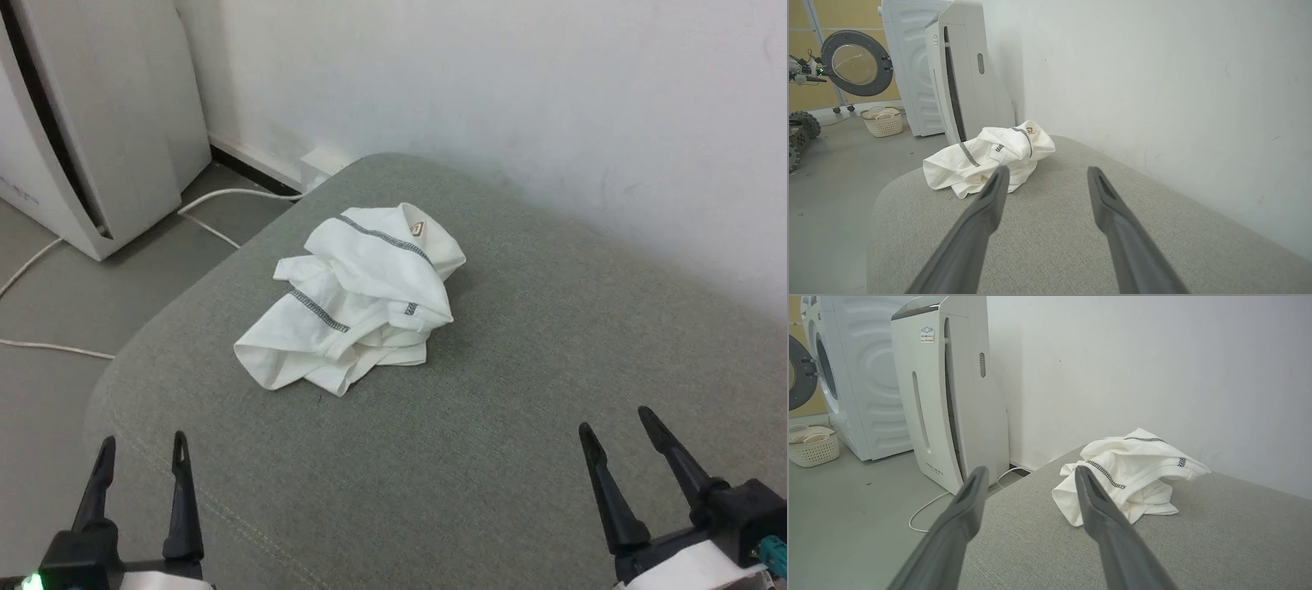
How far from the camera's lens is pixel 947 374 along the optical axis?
786 millimetres

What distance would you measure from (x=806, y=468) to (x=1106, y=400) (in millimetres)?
1756

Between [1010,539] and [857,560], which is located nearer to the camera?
[1010,539]

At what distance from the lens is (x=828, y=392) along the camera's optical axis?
4.354 feet

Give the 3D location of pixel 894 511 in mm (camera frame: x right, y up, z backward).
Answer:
(-682, -302, -901)

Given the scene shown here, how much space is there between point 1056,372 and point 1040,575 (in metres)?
0.804

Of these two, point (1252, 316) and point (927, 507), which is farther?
point (927, 507)

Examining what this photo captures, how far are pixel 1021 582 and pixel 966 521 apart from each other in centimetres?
22.4

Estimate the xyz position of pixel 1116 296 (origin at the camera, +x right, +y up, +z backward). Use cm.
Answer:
(20.3, 45.7, -70.2)

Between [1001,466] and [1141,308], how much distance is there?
0.898 m

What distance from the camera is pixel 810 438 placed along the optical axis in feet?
3.719

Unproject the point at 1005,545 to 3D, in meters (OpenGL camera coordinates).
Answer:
(-0.065, -0.145, -0.301)

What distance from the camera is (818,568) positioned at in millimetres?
621

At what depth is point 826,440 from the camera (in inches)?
46.77

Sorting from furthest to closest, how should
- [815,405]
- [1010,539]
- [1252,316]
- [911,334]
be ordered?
1. [815,405]
2. [911,334]
3. [1252,316]
4. [1010,539]

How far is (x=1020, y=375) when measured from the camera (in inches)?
41.28

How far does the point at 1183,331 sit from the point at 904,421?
4.933 ft

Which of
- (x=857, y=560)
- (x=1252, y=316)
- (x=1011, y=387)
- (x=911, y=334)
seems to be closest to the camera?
(x=1252, y=316)

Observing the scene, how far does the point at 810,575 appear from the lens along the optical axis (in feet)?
1.950

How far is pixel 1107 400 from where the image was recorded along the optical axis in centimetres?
81.8

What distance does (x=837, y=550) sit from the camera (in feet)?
2.267

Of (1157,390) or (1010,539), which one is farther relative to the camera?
(1157,390)

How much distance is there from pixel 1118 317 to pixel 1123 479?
1.927 feet
